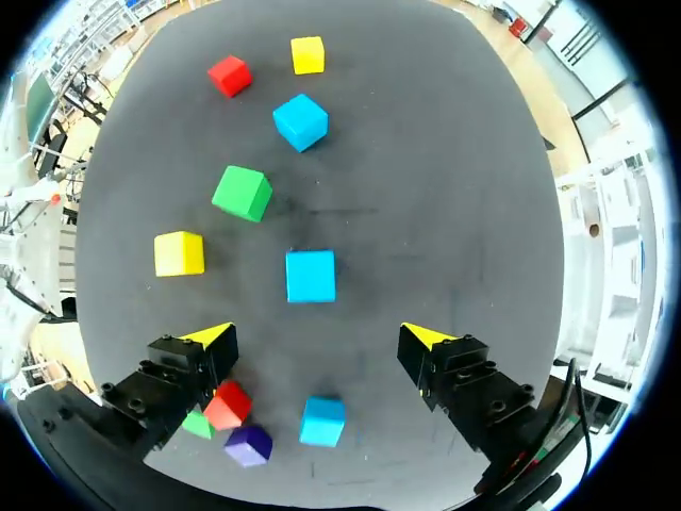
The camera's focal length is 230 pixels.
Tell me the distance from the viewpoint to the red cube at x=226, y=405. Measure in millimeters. Approximately 128 mm
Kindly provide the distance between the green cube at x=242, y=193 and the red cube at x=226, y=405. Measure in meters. Approximately 0.158 m
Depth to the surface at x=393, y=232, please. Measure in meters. Approximately 0.168 m
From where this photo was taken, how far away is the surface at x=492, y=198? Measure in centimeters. Approximately 17.2 cm
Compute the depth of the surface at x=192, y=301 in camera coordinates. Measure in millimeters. Approximately 163 mm
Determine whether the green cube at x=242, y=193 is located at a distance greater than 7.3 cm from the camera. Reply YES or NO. YES
